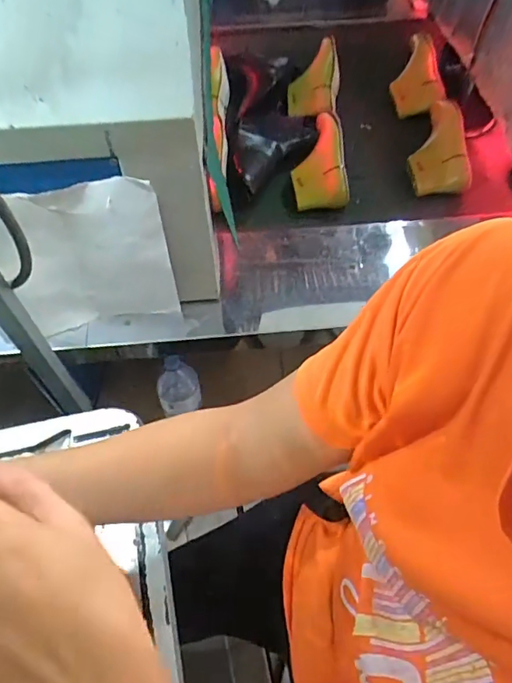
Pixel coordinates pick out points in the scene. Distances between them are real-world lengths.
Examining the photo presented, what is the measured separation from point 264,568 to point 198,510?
0.216 metres

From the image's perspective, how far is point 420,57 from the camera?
1.208 m

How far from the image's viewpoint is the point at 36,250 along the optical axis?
2.361 feet

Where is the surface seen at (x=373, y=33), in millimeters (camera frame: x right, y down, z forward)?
(285, -745, 1233)

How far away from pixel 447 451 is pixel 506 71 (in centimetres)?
92.3

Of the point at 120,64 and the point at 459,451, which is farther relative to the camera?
the point at 120,64

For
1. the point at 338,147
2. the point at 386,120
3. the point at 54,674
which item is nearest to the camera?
the point at 54,674

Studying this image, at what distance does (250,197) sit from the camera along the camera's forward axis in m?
0.999

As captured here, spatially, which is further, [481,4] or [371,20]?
[371,20]

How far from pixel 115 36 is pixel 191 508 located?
0.509 m

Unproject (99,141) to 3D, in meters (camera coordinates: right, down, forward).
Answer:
(-0.185, -0.236, 0.603)

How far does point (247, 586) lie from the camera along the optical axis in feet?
1.954

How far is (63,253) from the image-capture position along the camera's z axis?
0.732m

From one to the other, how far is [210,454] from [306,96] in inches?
39.12

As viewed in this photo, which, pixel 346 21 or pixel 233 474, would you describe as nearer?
pixel 233 474

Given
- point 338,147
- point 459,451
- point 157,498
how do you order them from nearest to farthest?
point 459,451
point 157,498
point 338,147

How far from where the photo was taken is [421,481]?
0.302 metres

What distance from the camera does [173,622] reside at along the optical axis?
506mm

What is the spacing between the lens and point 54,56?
57.9cm

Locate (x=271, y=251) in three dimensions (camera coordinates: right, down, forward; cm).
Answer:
(2.9, -16.4, 93.0)

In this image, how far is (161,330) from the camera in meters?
0.846

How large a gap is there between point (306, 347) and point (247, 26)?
0.888m

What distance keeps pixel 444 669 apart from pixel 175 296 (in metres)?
0.649
